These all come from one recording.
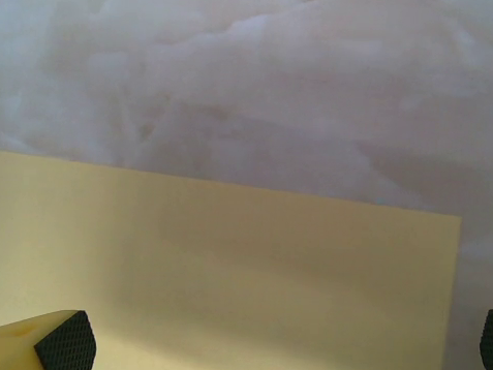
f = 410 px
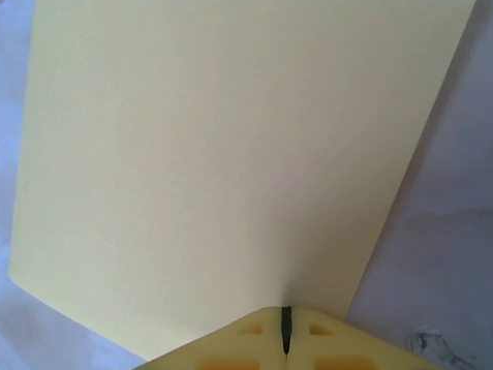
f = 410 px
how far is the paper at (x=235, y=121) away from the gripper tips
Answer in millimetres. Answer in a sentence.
The paper at (x=235, y=121) is 49 millimeters away.
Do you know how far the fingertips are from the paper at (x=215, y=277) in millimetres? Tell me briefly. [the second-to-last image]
Roughly 29 millimeters.
